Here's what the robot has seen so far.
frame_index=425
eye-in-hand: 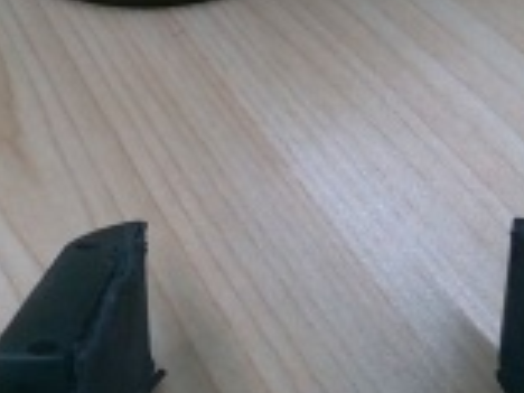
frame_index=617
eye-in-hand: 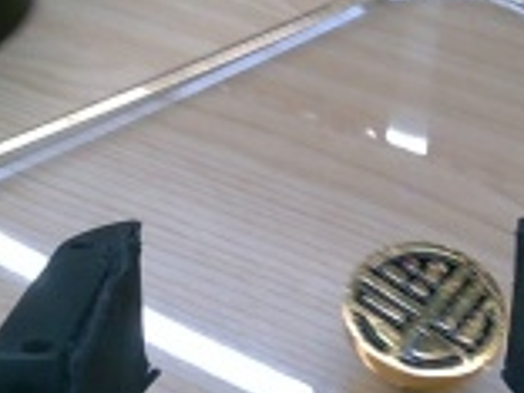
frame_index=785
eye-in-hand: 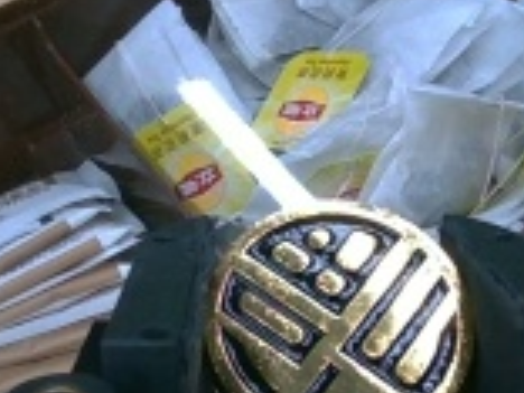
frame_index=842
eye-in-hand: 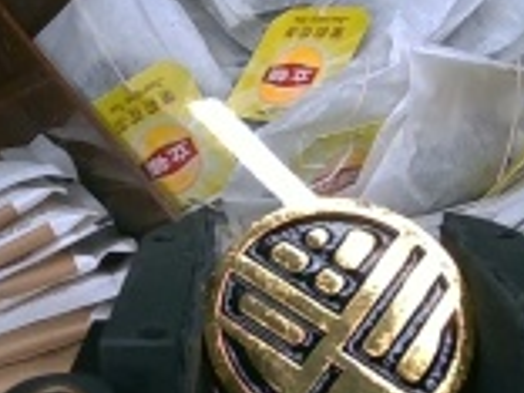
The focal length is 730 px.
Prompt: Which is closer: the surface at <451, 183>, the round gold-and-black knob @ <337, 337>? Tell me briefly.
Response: It's the round gold-and-black knob @ <337, 337>.

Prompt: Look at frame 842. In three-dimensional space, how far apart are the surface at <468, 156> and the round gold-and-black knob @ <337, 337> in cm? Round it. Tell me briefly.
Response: Somewhere around 8 centimetres.

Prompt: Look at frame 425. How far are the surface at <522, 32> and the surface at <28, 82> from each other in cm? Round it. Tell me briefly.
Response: They're about 10 centimetres apart.

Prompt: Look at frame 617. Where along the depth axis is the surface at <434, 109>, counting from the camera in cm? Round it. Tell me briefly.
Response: That's 23 centimetres.

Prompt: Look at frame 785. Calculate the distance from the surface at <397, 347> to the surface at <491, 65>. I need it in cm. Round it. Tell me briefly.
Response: Roughly 12 centimetres.

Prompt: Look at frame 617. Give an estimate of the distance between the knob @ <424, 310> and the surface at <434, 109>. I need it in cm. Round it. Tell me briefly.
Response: Best guess: 10 centimetres.

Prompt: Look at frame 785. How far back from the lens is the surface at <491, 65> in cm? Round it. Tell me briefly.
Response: Around 19 centimetres.

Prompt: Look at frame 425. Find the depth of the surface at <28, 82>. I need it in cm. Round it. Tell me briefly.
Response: Close to 14 centimetres.

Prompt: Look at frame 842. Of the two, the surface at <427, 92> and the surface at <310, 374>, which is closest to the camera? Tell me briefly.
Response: The surface at <310, 374>, I think.

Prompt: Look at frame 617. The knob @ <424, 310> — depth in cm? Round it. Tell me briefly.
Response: About 15 centimetres from the camera.

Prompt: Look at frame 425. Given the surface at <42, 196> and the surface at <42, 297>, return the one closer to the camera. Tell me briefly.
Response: The surface at <42, 297> is closest.

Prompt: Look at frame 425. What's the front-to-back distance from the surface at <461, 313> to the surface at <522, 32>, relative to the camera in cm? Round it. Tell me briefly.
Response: by 3 centimetres

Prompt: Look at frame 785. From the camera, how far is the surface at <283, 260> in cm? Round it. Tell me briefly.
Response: 9 centimetres.

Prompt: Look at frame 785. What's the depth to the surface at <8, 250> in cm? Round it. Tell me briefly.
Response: About 17 centimetres.

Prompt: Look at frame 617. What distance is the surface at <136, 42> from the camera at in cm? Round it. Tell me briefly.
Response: 26 centimetres or so.

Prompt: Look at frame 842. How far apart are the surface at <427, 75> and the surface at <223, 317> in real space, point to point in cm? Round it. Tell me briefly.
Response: Around 8 centimetres, point to point.

